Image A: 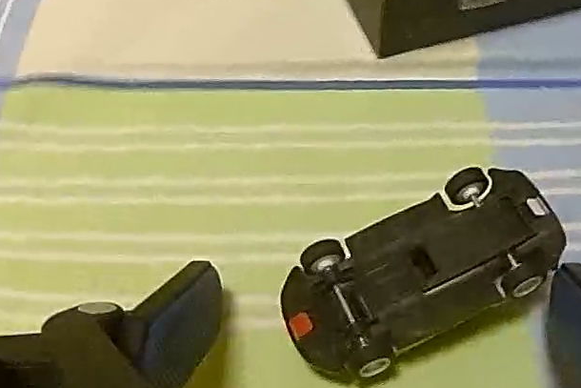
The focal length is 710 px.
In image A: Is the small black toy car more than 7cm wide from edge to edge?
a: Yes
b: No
b: No
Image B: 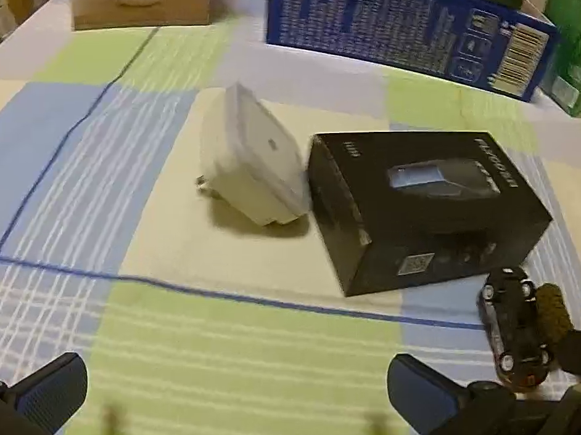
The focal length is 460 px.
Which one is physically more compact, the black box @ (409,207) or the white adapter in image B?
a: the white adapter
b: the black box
a: the white adapter
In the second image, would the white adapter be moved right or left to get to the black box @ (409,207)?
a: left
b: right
b: right
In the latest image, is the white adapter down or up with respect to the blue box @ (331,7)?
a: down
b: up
a: down
